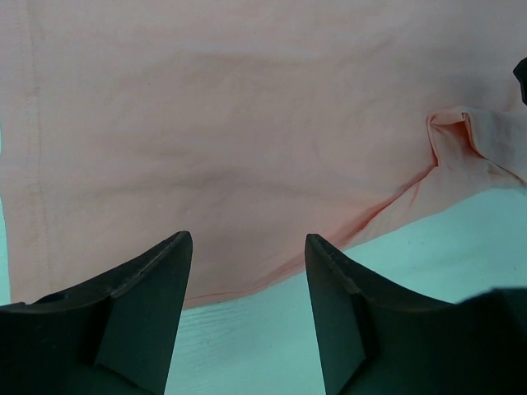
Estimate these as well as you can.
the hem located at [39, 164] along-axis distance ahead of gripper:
3.2 inches
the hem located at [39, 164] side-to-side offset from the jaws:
left by 6.0 inches
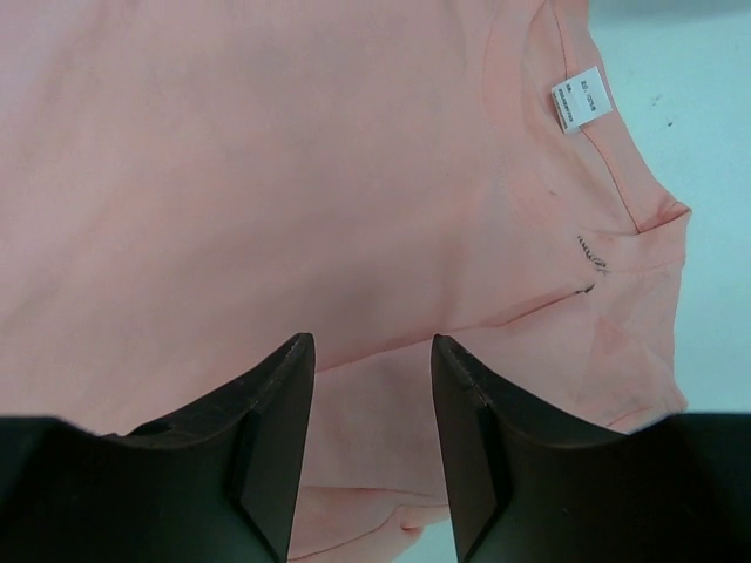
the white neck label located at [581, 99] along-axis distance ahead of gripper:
5.8 inches
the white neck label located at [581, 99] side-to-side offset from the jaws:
right by 4.3 inches
